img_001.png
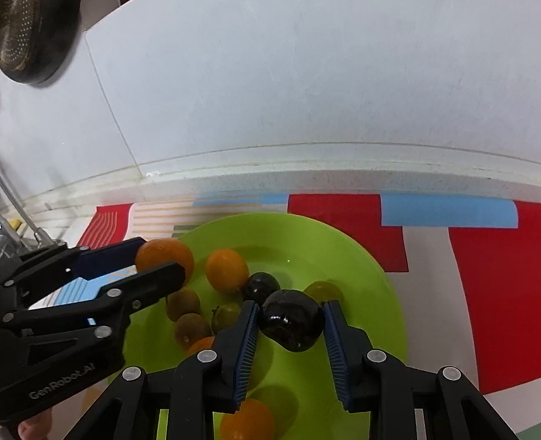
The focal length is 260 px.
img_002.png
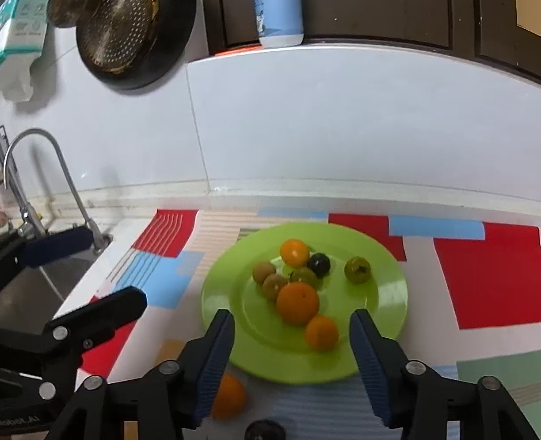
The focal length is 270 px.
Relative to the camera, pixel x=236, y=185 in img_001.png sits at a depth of 10.1 inches.
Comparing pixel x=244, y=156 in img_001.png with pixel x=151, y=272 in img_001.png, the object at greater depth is pixel x=244, y=156 in img_001.png.
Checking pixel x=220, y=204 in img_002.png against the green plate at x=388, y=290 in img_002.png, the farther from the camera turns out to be pixel x=220, y=204 in img_002.png.
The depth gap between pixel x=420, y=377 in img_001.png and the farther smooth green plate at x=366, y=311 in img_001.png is 3.5 inches.
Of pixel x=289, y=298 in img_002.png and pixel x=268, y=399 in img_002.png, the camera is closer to pixel x=268, y=399 in img_002.png.
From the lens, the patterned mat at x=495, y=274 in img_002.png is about 10.1 inches away.
